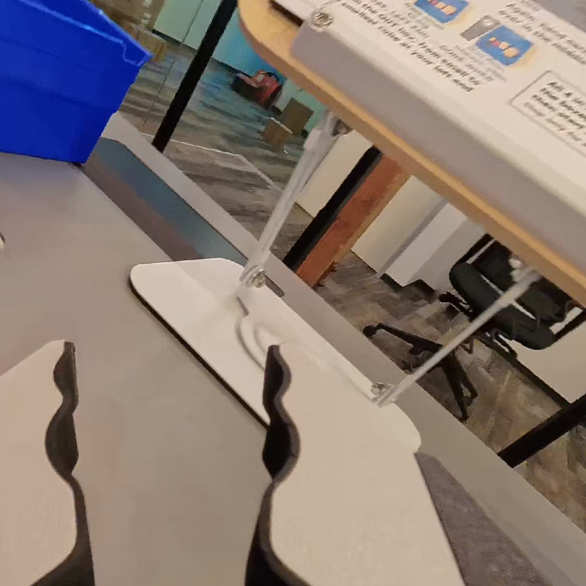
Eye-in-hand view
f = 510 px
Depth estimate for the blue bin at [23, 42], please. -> 33.4 cm
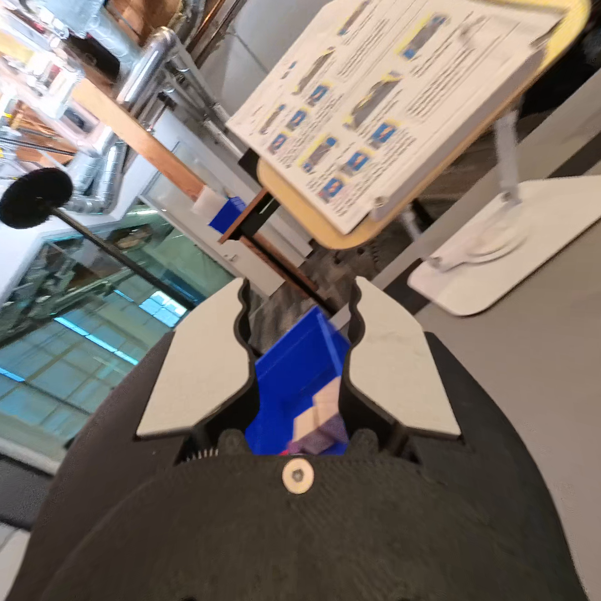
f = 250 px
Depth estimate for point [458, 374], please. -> 7.4 cm
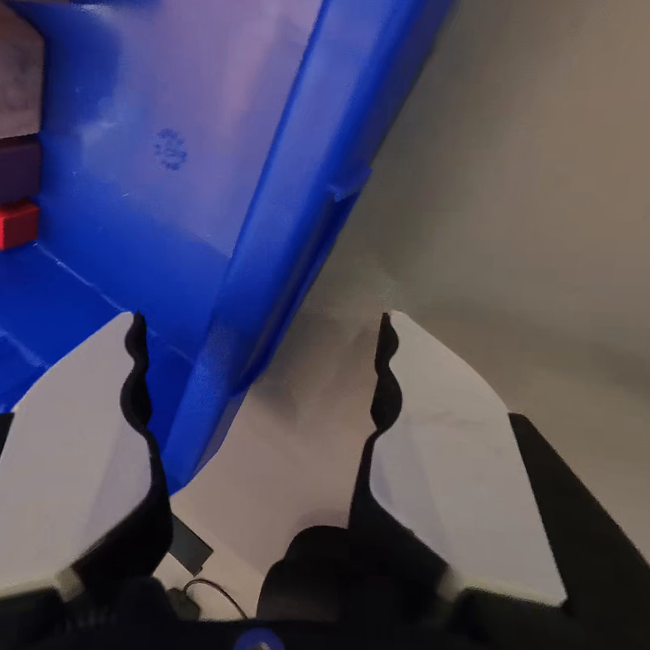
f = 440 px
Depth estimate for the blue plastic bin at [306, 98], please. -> 9.0 cm
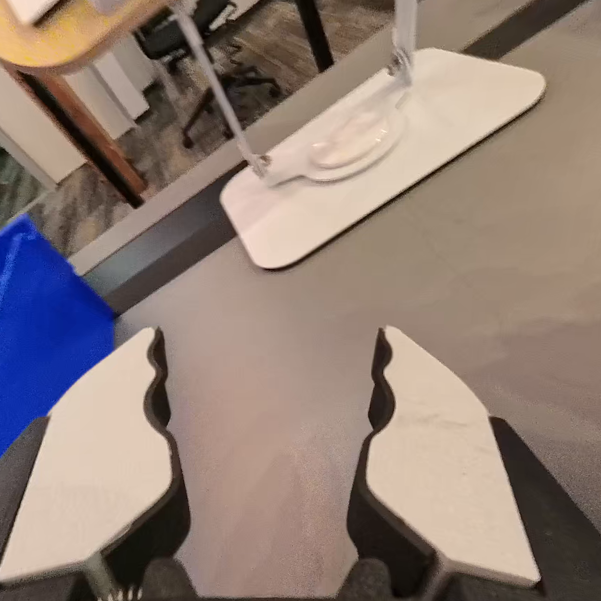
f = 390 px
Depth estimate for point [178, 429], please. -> 23.1 cm
